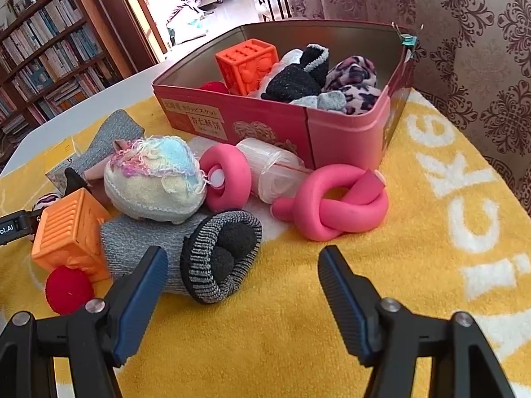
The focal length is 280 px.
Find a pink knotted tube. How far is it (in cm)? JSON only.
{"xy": [320, 220], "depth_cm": 15.1}
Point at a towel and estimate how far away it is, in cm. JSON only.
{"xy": [251, 373], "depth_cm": 11.9}
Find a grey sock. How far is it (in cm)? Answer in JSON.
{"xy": [211, 252], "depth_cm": 12.7}
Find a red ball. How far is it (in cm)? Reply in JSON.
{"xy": [68, 288], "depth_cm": 15.3}
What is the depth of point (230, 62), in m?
0.262
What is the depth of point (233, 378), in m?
0.119
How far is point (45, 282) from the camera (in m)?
0.204
